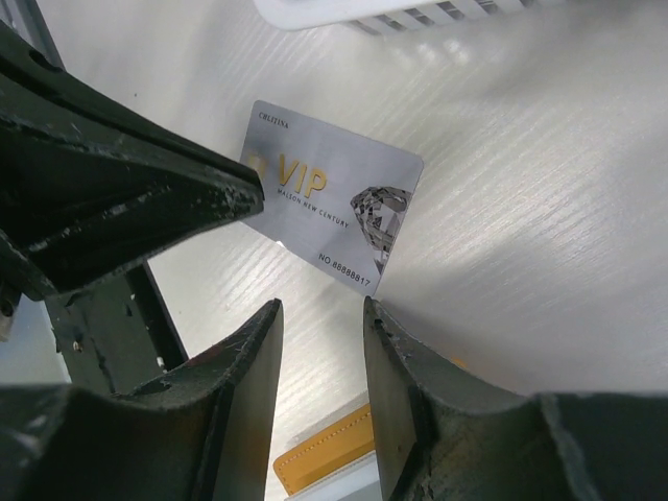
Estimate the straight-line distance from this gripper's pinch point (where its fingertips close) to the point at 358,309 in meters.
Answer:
0.014

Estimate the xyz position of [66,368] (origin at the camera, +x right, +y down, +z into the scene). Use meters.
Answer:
(-0.207, 0.089, 0.312)

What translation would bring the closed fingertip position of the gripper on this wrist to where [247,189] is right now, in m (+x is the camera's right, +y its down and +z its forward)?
(-0.028, -0.044, 0.004)

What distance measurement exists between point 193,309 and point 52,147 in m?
0.118

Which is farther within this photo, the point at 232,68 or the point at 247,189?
the point at 232,68

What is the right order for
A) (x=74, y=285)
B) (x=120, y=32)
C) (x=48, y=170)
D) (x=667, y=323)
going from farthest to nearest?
1. (x=120, y=32)
2. (x=74, y=285)
3. (x=48, y=170)
4. (x=667, y=323)

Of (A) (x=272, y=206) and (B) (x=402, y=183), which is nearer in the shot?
(B) (x=402, y=183)

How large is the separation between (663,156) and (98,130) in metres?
0.154

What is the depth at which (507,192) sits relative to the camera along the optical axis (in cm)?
12.0

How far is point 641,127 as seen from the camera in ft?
0.330

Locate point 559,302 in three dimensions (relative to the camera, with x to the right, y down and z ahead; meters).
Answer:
(0.064, 0.014, 0.115)

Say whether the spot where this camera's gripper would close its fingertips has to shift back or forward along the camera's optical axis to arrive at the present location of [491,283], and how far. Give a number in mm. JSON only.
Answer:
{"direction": "back", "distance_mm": 24}

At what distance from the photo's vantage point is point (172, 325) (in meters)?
0.233

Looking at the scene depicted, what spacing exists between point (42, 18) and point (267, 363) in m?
0.335

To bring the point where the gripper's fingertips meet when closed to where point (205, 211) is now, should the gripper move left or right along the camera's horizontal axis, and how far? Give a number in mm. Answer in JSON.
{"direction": "left", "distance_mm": 44}

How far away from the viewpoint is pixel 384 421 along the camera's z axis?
0.314 feet

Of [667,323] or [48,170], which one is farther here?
[48,170]

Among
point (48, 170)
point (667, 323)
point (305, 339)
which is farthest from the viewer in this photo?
point (305, 339)

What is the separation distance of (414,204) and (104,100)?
0.109 m

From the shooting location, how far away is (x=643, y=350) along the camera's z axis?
0.342ft

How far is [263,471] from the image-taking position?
0.103 m

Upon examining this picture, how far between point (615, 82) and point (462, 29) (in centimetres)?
4.6

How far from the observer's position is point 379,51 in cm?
14.1

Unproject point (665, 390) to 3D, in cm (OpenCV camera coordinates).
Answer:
(8.4, 3.5, 10.2)

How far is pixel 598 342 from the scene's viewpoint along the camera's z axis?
0.110 m

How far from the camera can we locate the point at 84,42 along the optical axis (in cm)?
26.1
